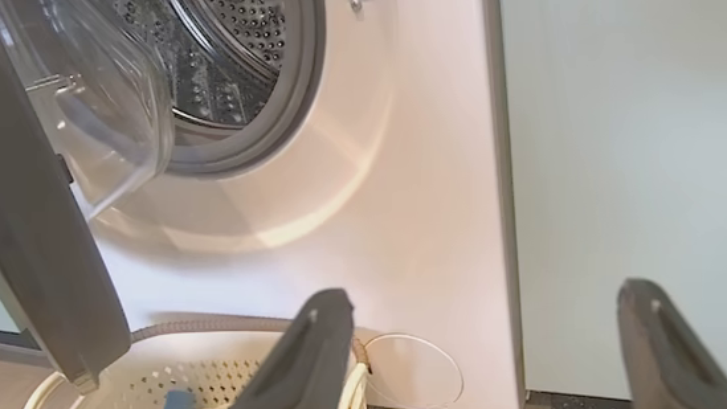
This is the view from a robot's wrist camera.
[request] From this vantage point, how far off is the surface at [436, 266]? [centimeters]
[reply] 57 centimeters.
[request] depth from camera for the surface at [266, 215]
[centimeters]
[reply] 64 centimeters.
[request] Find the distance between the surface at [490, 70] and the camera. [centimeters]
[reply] 46 centimeters.
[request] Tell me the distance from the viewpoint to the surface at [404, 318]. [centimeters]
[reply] 62 centimeters.
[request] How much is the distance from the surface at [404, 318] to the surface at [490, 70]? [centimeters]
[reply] 27 centimeters.
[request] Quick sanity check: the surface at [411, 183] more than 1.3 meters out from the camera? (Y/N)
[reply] N.
